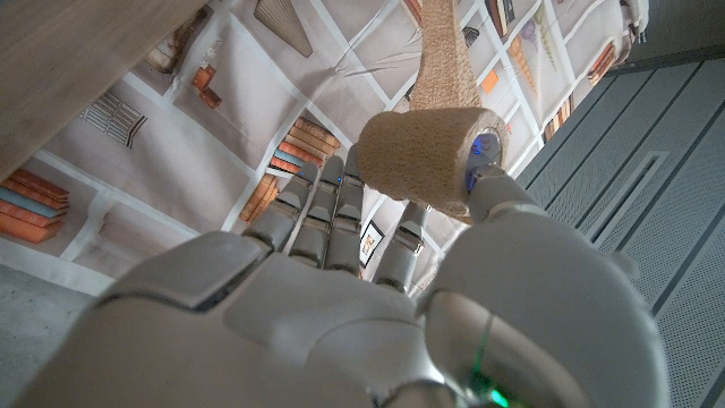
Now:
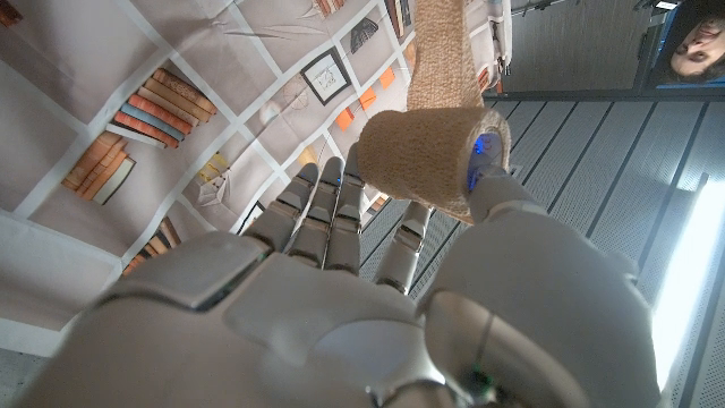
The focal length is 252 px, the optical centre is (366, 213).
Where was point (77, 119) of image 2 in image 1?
[249, 167]
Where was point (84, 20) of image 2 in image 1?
[254, 93]
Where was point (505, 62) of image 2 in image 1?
[639, 29]
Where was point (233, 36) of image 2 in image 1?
[351, 77]
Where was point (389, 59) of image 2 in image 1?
[491, 61]
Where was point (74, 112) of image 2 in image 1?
[248, 162]
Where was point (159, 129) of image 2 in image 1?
[297, 166]
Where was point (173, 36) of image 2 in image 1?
[308, 89]
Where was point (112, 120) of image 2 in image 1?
[269, 164]
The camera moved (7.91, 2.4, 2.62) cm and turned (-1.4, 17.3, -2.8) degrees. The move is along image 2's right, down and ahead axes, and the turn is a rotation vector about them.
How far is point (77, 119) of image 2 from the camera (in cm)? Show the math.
Match in image 1: (249, 167)
Lens distortion: small, but non-square pixels can throw off triangulation
Depth ≈ 40.9 cm
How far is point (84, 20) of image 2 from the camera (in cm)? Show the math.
Match in image 1: (254, 93)
Lens distortion: small, but non-square pixels can throw off triangulation
Depth ≈ 39.1 cm
